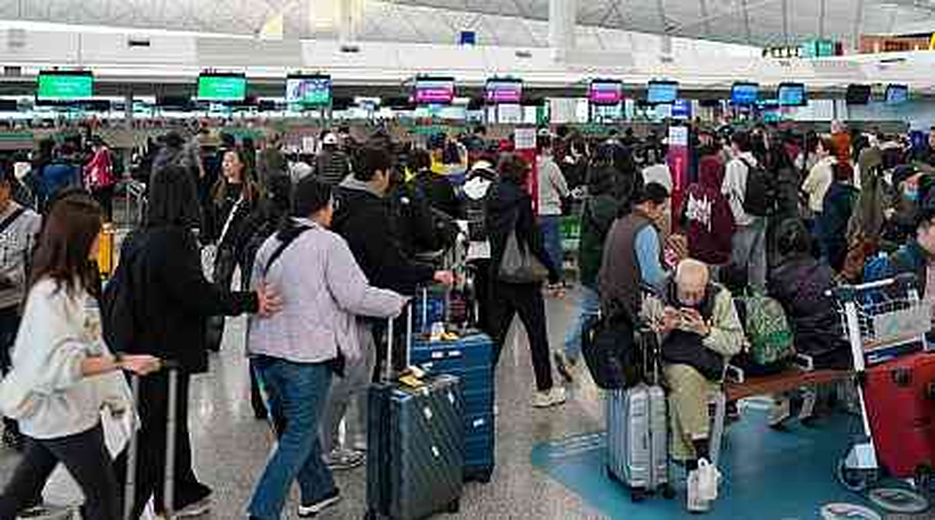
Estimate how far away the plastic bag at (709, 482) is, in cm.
450.6
